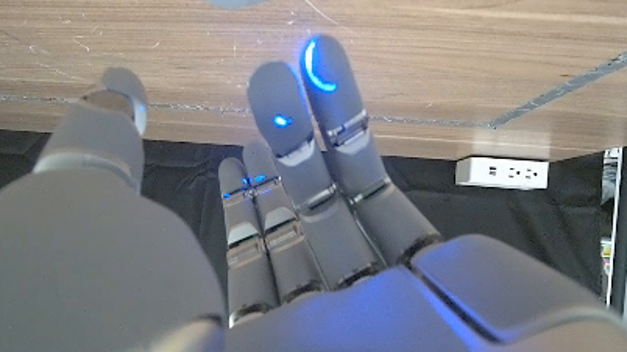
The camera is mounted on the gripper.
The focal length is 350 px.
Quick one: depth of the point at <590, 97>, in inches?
About 13.6 in
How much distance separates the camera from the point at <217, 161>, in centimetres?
About 72.9 cm
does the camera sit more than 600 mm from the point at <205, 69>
Nope
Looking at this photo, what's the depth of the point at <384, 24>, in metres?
About 0.245 m
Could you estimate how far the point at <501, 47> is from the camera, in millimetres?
About 268 mm
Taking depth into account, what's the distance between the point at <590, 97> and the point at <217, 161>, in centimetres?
About 59.8 cm
